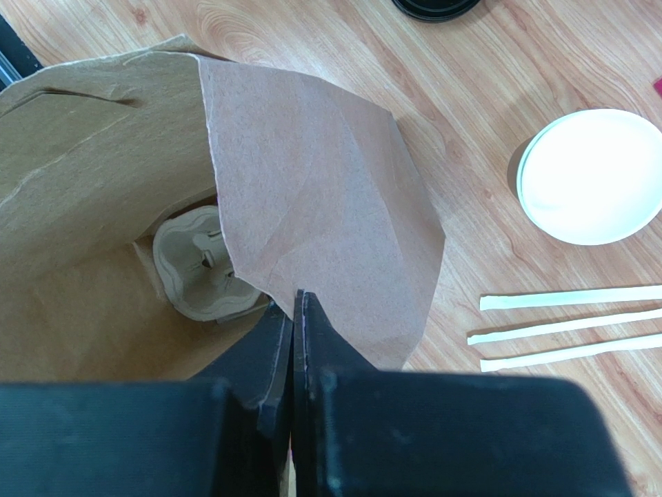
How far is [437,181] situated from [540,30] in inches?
5.80

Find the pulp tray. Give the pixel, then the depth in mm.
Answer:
[200,271], 445 mm

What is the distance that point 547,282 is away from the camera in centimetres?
42.5

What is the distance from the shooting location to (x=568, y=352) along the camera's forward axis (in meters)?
0.43

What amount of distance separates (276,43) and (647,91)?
31.7 centimetres

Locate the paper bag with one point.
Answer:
(65, 207)

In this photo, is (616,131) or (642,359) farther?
(642,359)

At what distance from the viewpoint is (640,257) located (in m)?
0.41

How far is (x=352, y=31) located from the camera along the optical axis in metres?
0.40

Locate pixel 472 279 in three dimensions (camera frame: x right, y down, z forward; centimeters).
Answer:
(13.3, 3.0, 43.3)

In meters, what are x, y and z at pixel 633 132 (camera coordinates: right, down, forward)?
(0.189, -0.073, 0.294)

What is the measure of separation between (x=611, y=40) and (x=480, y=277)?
22.1 centimetres

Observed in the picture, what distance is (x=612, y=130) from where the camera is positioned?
0.29 meters

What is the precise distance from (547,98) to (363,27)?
17.1 cm

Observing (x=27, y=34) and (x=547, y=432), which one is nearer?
(x=547, y=432)

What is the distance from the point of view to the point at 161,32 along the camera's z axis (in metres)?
0.42

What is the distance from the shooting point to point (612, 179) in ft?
0.99

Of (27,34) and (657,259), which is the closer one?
(657,259)

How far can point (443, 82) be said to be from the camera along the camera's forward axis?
40.1 cm
